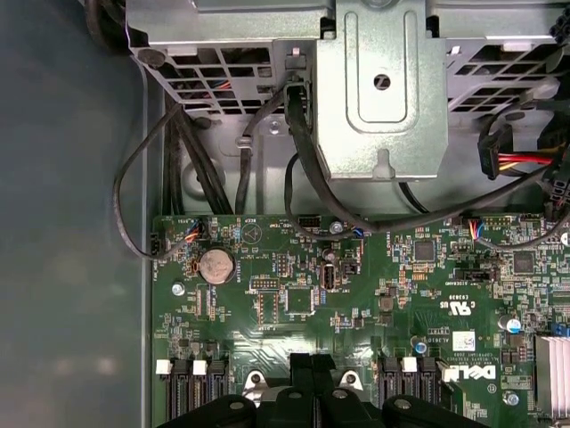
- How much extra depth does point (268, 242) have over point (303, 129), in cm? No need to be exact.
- Looks like 7 cm.
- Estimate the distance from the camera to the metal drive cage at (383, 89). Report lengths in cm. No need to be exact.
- I'd say 13 cm.
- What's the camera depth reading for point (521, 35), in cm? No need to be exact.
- Somewhere near 13 cm.
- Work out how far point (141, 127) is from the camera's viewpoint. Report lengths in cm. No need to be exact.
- 20 cm, roughly.
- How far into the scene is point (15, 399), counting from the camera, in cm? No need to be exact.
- Estimated at 11 cm.
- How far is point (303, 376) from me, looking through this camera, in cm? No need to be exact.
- Maybe 13 cm.
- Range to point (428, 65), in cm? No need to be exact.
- I'd estimate 13 cm.
